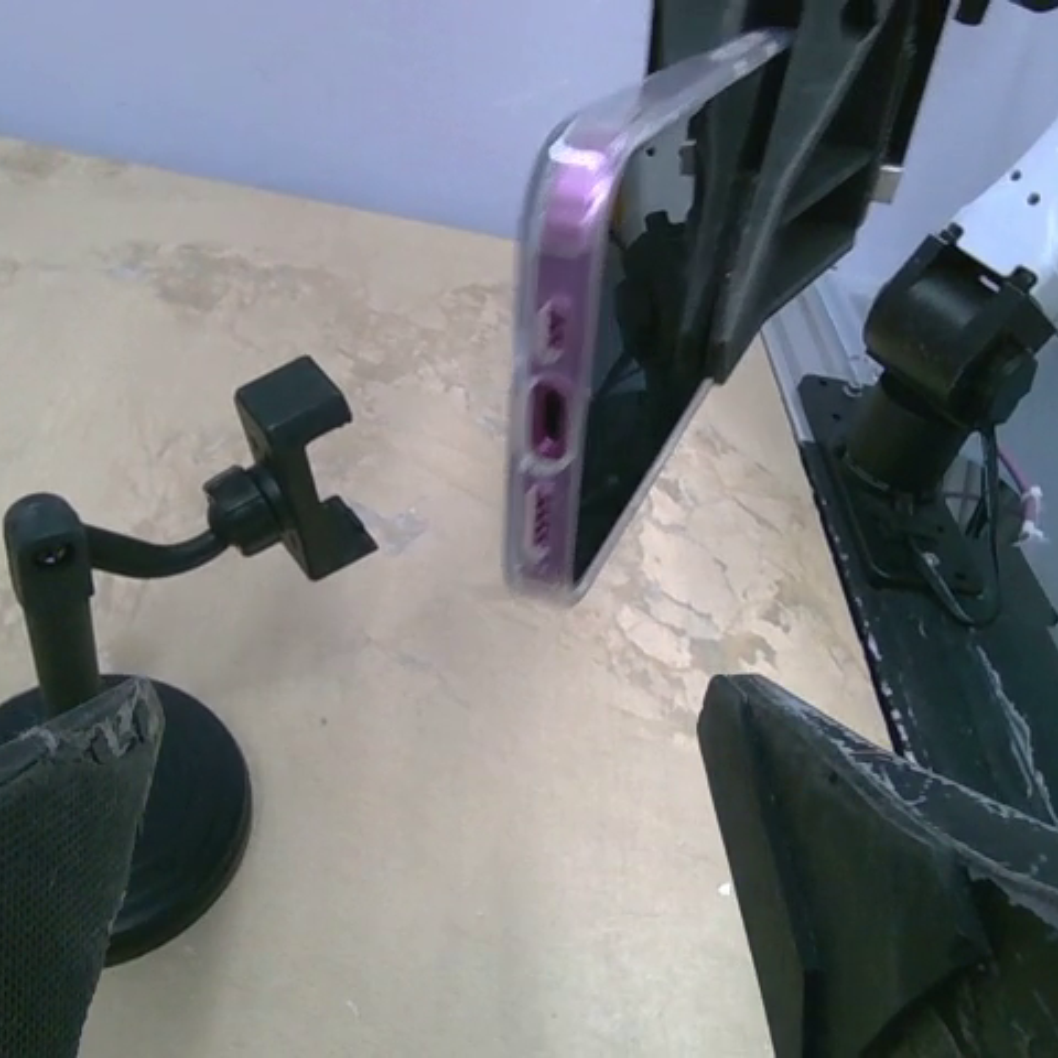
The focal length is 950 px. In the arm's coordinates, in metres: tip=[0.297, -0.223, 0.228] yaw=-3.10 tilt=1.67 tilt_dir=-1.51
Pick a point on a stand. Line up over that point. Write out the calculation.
Stand: at (201, 805)
Going straight down, the gripper lands: below the image
Gap right in the image ~ -0.067 m
Gap up in the image ~ 0.096 m
Image right, in the arm's axes = (cos(yaw), sin(yaw)) = (cos(-3.10), sin(-3.10)) = (-0.999, -0.042)
Image up, in the arm's axes = (-sin(yaw), cos(yaw)) = (0.042, -0.999)
Move = gap right * image right + gap up * image up = -0.067 * (-0.999, -0.042) + 0.096 * (0.042, -0.999) = (0.071, -0.093) m
Target = tip + move = (0.297, -0.223) + (0.071, -0.093) = (0.368, -0.316) m
Length of the move = sqrt(0.071**2 + (-0.093)**2) = 0.117 m
Lined up before moving (within 0.02 m)? 0.117 >= 0.02, so no
